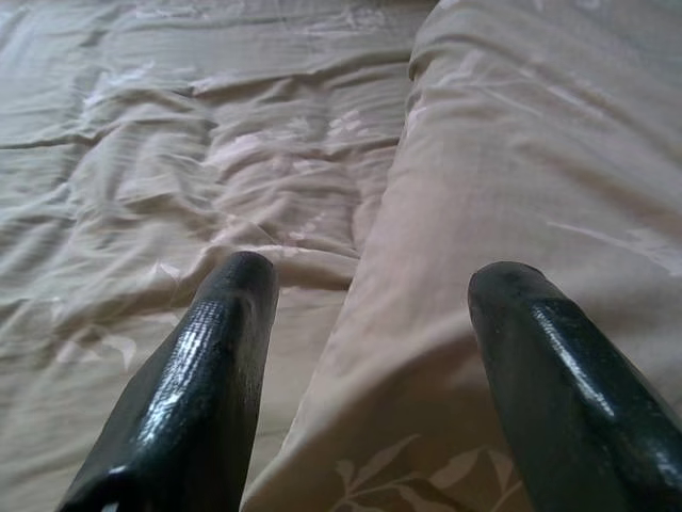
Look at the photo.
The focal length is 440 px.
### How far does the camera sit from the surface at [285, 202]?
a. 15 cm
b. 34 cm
b.

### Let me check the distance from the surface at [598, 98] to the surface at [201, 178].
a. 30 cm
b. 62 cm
a.

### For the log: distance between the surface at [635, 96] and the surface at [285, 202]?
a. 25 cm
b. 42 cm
a.

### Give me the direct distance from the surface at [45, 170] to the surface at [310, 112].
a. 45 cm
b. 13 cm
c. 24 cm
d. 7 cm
c.

